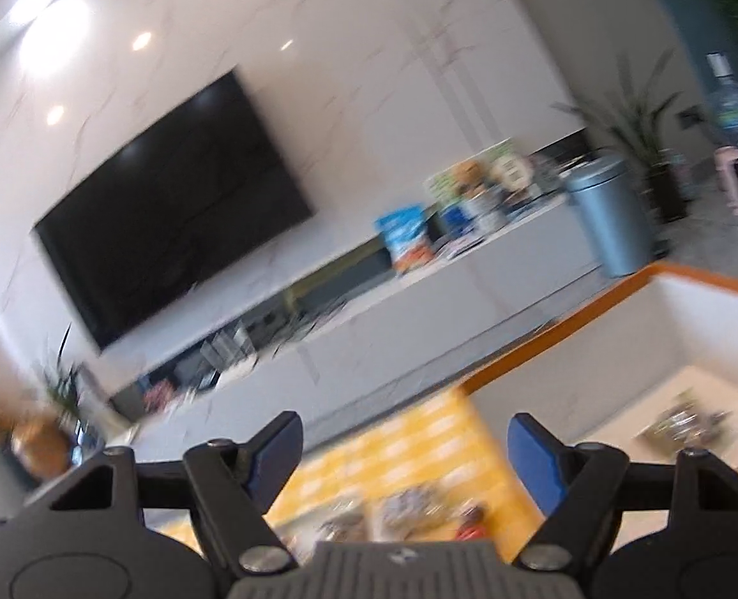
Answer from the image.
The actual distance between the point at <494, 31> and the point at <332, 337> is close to 1.40 m.
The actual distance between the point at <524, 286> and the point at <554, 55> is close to 1.02 m.
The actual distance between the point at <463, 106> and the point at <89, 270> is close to 1.73 m.
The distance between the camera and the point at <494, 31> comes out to 1.71 m.
